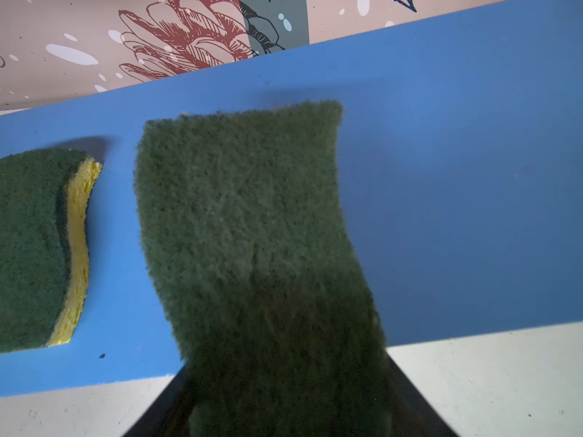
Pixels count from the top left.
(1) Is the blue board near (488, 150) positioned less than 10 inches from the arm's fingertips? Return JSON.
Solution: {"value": true}
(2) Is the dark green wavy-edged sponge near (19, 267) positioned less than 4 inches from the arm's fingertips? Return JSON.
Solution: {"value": false}
